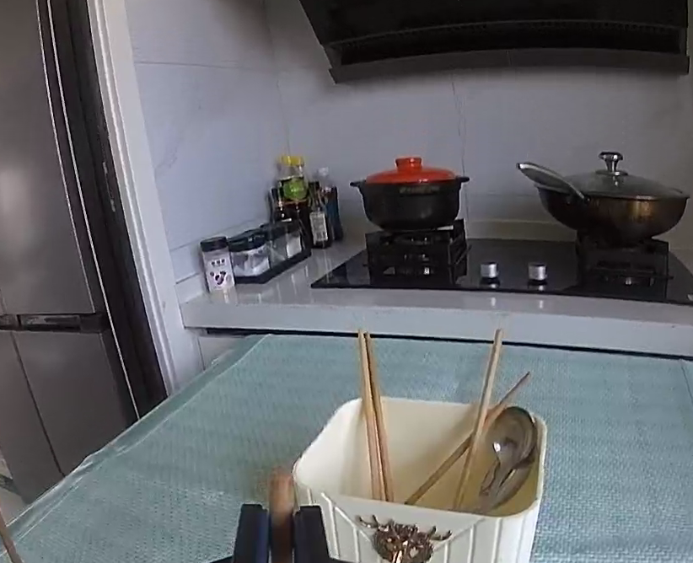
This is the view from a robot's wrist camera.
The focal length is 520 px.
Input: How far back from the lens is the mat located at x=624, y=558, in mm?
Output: 342
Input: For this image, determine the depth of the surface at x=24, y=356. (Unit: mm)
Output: 1205
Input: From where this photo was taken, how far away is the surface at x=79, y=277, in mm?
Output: 1010
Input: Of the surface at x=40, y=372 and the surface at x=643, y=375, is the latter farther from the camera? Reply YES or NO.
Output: NO
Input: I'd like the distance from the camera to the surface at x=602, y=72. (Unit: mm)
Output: 1089
